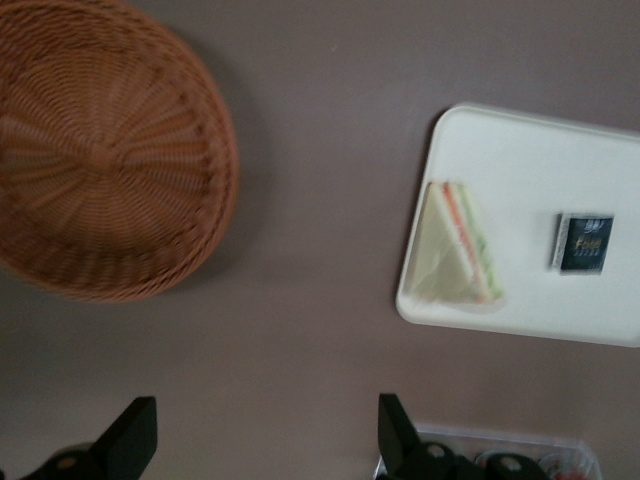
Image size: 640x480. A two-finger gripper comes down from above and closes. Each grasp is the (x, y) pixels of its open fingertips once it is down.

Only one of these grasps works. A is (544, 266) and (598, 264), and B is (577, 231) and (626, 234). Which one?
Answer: A

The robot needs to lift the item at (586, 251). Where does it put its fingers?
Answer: [[570, 277], [582, 208]]

